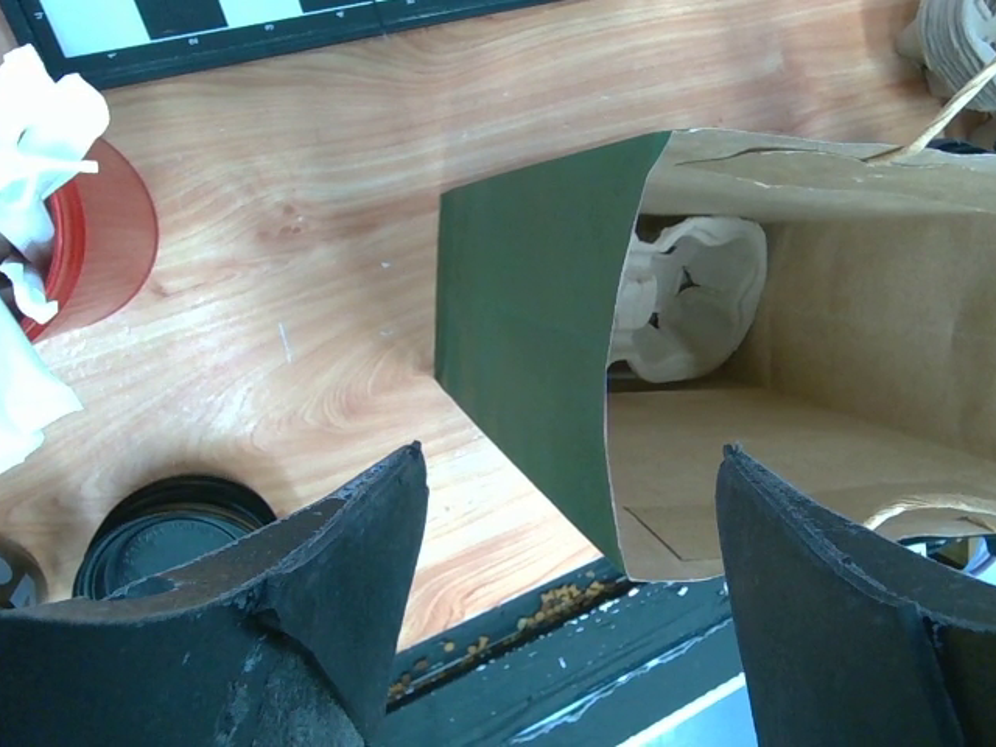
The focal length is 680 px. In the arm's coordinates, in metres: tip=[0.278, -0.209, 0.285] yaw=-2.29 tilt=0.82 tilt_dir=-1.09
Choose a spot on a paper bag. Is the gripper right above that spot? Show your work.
Paper bag: at (942, 369)
Where the gripper would land: (402, 347)
Gap right in the picture ≈ 0.221 m
Gap up in the picture ≈ 0.002 m
Picture right, in the arm's axes = (cos(yaw), sin(yaw)) = (cos(-2.29), sin(-2.29)) = (-0.659, -0.752)
Picture up, in the arm's axes = (-sin(yaw), cos(yaw)) = (0.752, -0.659)
Move = gap right × picture right + gap up × picture up = 0.221 × (-0.659, -0.752) + 0.002 × (0.752, -0.659) = (-0.144, -0.168) m
Goal = tip + move = (0.278, -0.209) + (-0.144, -0.168) = (0.134, -0.377) m
Length of the move = √((-0.144)² + (-0.168)²) = 0.221 m
Lined up (within 0.02 m)? 0.221 ≥ 0.02, so no
